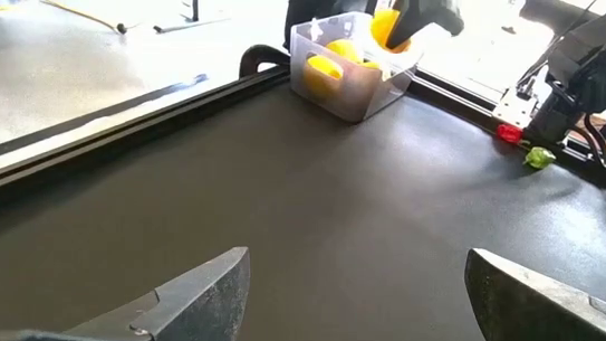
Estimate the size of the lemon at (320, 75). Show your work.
True size ~ 5.8 cm
Edge pixels: (307, 61), (337, 92)
Size in the image = sqrt((337 - 307)**2 + (92 - 61)**2) = 43 px
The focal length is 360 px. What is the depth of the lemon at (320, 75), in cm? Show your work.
Distance from the camera = focal length * true size / size in the image = 360 * 5.8 / 43 = 48.6 cm
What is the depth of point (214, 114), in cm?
43.6
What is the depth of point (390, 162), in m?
0.444
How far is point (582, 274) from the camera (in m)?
0.372
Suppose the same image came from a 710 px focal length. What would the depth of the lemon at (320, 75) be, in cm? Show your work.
Distance from the camera = focal length * true size / size in the image = 710 * 5.8 / 43 = 95.8 cm
